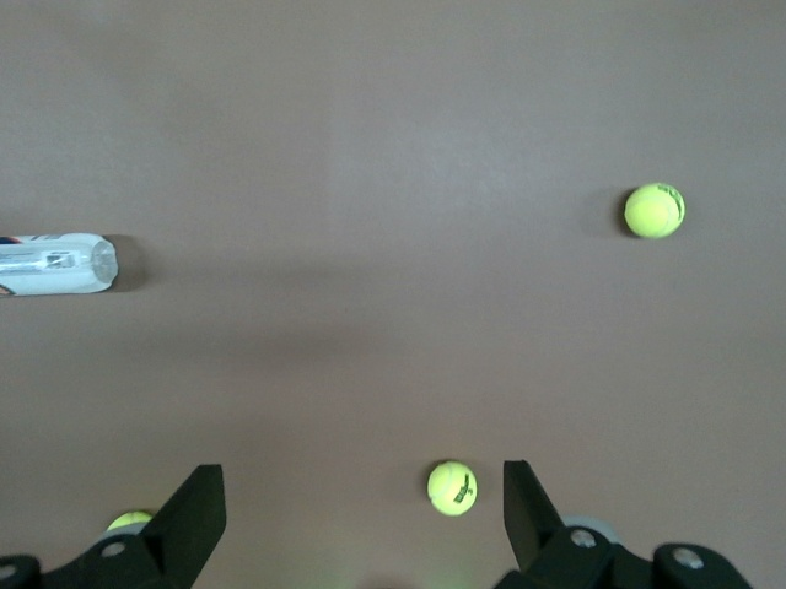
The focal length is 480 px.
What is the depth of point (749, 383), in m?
0.675
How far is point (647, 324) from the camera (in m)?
0.657
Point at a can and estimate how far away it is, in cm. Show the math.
Location: (55, 265)
Edge pixels: (58, 235), (60, 294)
Span in the image = √((60 − 58)² + (294 − 235)²) = 59 px
Real span ≈ 7.1 cm
Distance = focal length × real span / span in the image = 480 × 7.1 / 59 = 57.8 cm
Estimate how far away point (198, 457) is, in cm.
68.6
